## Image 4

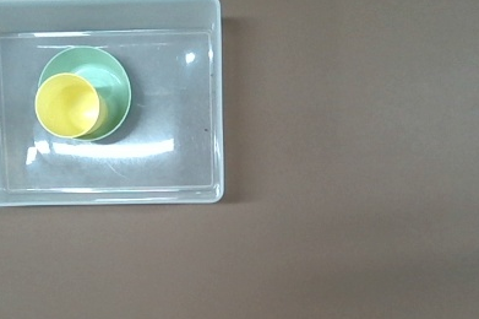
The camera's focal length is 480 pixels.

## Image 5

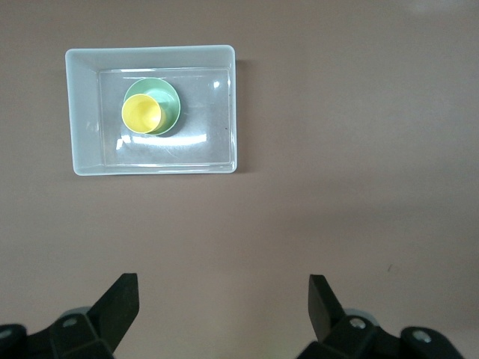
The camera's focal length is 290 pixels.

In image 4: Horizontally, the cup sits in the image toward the left.
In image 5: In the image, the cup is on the left.
